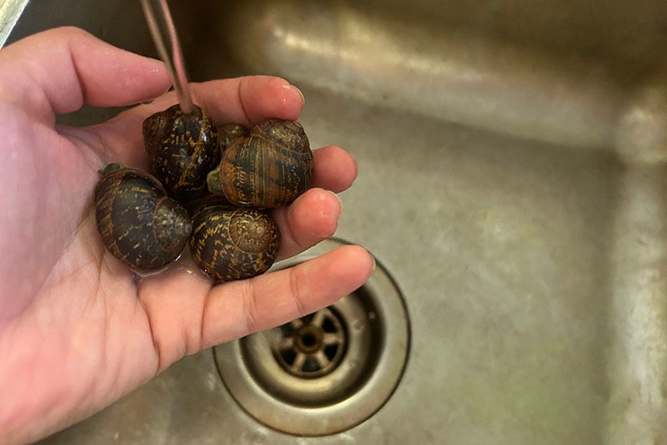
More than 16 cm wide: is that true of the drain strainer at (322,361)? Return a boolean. false
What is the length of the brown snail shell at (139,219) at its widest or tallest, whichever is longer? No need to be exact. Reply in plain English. Roughly 4 cm.
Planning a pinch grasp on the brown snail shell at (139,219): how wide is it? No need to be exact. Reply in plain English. Maybe 3 cm.
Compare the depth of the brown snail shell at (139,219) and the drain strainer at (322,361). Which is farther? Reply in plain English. The drain strainer is more distant.
